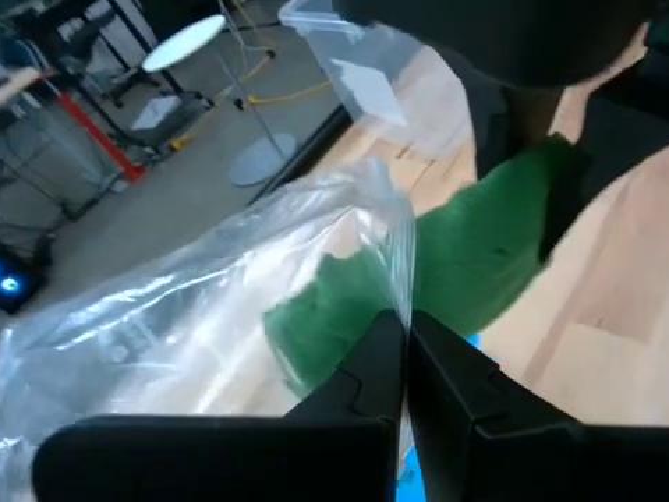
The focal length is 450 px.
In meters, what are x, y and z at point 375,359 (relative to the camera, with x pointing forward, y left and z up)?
(0.077, -0.007, -0.019)

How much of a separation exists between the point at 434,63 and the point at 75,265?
102.27 inches

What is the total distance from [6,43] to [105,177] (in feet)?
2.897

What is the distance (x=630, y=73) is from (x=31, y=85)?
10.751 ft

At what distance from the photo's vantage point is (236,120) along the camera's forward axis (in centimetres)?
289.8

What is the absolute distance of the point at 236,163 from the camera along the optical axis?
2.468 meters

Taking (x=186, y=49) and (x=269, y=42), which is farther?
(x=269, y=42)

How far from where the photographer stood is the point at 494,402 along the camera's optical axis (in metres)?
0.061

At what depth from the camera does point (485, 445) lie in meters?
0.055

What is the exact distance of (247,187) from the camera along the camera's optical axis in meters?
2.260

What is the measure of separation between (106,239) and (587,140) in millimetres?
2789

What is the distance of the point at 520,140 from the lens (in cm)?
14.1

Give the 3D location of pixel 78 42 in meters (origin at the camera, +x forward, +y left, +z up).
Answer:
(3.098, 1.710, 1.396)

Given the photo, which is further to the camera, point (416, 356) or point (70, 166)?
point (70, 166)

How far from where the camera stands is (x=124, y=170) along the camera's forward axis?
9.744 ft

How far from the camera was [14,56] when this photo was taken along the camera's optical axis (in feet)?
8.760

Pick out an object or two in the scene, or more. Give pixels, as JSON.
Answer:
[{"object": "small clear plastic bag", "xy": [187, 350]}]

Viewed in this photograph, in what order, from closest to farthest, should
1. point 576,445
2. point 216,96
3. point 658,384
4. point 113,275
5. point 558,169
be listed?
point 576,445 < point 558,169 < point 658,384 < point 113,275 < point 216,96
